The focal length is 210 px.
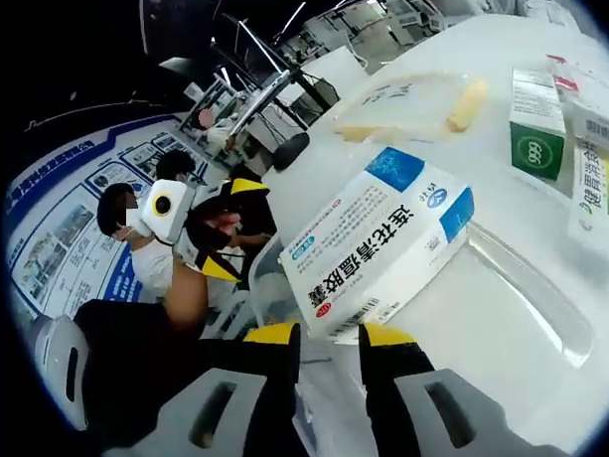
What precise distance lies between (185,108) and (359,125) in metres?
4.61

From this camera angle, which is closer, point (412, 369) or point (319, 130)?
point (412, 369)

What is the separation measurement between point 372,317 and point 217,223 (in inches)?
9.69

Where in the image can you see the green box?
(534, 113)

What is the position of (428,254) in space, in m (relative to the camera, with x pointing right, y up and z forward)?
(0.070, -0.015, 0.103)

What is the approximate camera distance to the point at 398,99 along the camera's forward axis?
0.25 m

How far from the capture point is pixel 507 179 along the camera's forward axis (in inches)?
4.32

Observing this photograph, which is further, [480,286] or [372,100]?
[372,100]

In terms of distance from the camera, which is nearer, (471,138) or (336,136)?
(471,138)

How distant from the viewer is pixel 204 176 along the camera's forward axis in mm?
3013

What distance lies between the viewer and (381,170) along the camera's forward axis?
0.444ft

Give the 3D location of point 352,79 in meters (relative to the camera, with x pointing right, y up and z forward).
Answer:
(0.387, 1.348, 1.519)

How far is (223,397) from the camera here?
4.7 centimetres

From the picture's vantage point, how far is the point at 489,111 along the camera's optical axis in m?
0.14

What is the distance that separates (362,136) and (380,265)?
23.6 centimetres

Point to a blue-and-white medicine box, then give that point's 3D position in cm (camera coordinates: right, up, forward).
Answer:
[380, 242], at (4.2, -0.8, 10.9)

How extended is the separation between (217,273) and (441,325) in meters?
0.20

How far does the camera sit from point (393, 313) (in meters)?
0.13

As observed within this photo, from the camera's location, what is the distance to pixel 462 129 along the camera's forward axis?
0.16 meters
